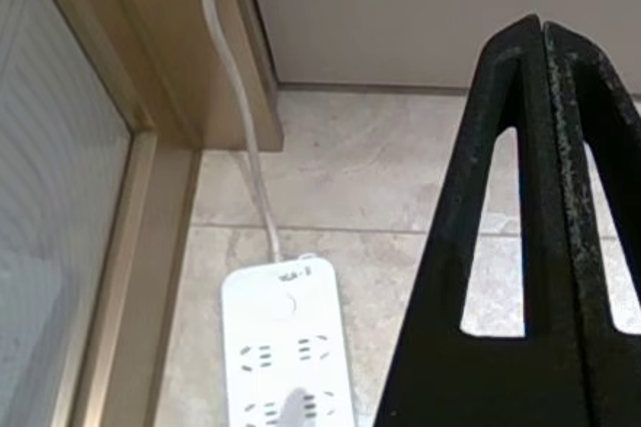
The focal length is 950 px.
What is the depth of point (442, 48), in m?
0.780
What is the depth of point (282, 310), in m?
0.730
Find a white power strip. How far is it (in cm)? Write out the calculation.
Position in the image: (287, 369)
Endpoints: (230, 425), (354, 413)
Size in pixels = √((354 - 230)² + (425 - 413)²) = 125 px
Real size ≈ 9.1 cm
Depth = focal length × real size / size in pixels = 950 × 9.1 / 125 = 69.2 cm
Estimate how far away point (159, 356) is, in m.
0.740
